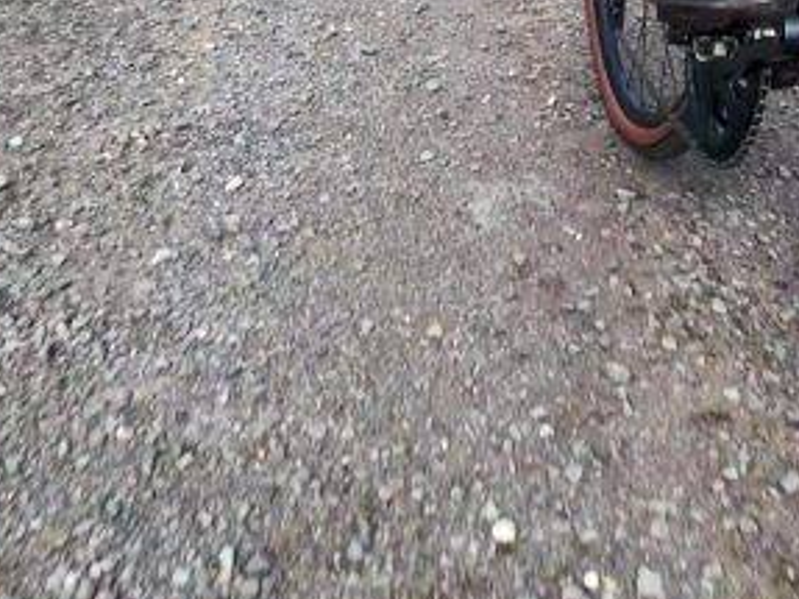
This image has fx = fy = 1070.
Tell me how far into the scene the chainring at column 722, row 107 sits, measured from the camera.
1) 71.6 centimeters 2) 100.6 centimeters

2

